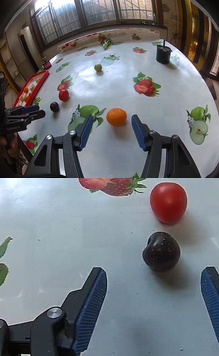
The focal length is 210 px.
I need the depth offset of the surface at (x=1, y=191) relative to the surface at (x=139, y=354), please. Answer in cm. Approx. 4.8 centimetres.
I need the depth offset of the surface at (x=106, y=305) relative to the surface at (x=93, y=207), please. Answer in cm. Approx. -2.7 centimetres.
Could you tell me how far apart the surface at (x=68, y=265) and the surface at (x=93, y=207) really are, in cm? Approx. 5.6 centimetres.
